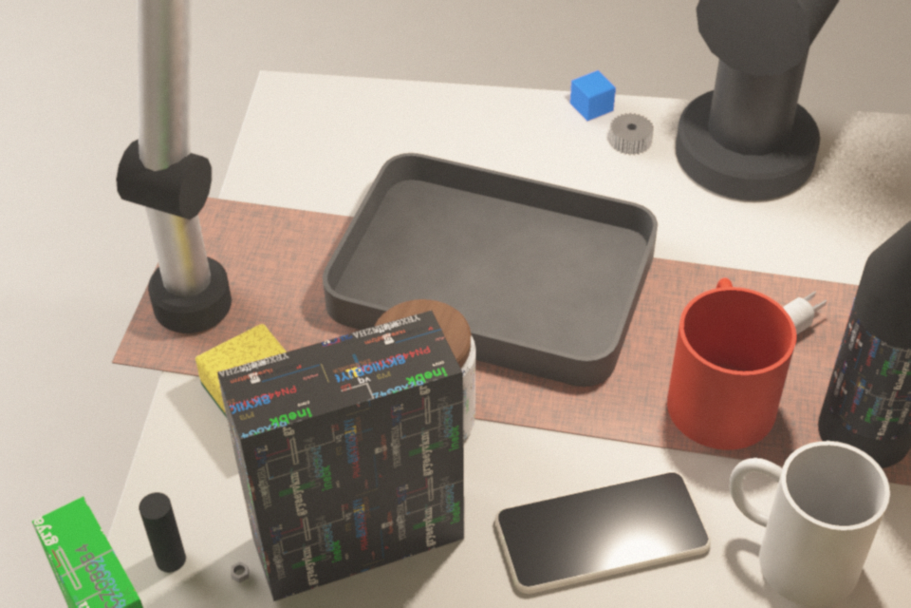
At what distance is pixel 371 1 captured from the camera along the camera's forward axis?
2.85m

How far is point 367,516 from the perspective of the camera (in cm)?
102.8

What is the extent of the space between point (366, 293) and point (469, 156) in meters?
0.21

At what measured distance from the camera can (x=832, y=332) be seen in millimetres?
1234

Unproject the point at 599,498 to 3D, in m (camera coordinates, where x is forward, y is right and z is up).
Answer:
(1.114, 0.113, -0.153)

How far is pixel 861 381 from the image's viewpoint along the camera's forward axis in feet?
3.52

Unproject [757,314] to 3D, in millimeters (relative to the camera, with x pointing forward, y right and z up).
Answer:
(1149, 245, -9)

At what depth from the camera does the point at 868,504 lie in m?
1.04

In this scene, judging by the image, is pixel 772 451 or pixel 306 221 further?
pixel 306 221

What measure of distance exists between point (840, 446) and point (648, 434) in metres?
0.18

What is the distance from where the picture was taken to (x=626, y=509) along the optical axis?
3.631ft

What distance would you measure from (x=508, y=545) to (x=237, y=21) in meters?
1.94

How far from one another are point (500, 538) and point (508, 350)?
173 mm

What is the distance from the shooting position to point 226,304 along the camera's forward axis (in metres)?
1.24

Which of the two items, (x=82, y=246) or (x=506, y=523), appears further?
(x=82, y=246)

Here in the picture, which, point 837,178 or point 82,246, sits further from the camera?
point 82,246

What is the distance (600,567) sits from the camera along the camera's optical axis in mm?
1072
